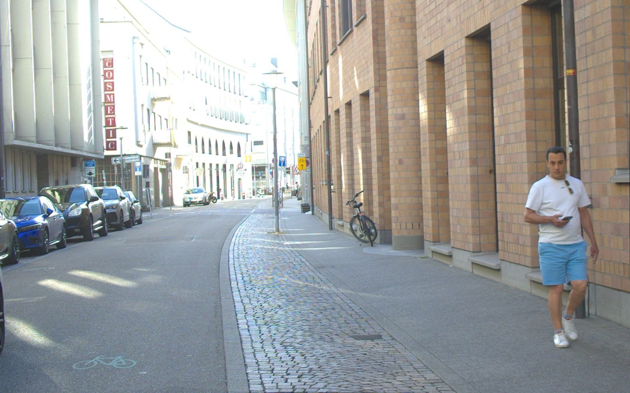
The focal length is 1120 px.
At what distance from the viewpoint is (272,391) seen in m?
8.45

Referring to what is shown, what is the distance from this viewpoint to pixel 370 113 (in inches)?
1057

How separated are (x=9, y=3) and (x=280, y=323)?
88.6 feet

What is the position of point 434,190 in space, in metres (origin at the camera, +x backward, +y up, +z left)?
(-19.80, 0.04, -2.14)

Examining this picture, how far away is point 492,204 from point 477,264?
99cm

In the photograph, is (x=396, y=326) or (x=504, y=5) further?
(x=504, y=5)

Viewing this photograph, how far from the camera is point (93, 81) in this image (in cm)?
5091

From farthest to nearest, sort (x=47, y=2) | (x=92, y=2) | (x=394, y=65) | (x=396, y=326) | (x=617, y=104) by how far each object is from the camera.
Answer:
1. (x=92, y=2)
2. (x=47, y=2)
3. (x=394, y=65)
4. (x=396, y=326)
5. (x=617, y=104)

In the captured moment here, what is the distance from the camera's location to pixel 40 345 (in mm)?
10693

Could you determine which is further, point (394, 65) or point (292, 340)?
point (394, 65)

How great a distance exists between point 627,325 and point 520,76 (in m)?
4.38

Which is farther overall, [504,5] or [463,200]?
[463,200]

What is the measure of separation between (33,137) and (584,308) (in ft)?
104

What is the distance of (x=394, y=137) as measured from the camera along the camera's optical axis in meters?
24.6

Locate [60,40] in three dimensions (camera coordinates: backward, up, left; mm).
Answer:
(-43665, 5888, 9819)

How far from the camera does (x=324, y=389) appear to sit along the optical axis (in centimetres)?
847

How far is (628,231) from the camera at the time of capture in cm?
1047

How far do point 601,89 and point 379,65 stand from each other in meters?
14.2

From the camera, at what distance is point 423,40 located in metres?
21.9

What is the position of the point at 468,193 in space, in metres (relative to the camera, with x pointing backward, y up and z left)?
(-17.19, -0.01, -2.38)

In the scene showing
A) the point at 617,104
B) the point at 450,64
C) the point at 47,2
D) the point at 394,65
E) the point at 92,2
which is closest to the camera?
the point at 617,104

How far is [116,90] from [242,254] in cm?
3532

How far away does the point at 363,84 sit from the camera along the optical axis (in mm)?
27844
